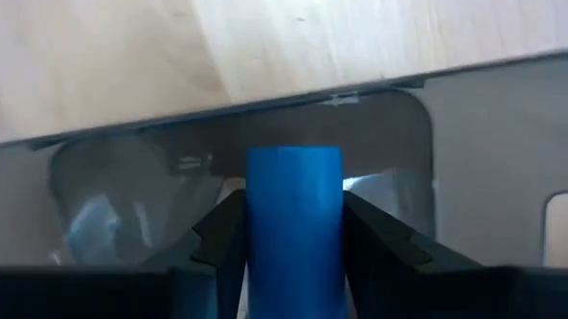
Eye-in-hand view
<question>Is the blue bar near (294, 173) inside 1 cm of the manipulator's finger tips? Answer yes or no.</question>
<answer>no</answer>
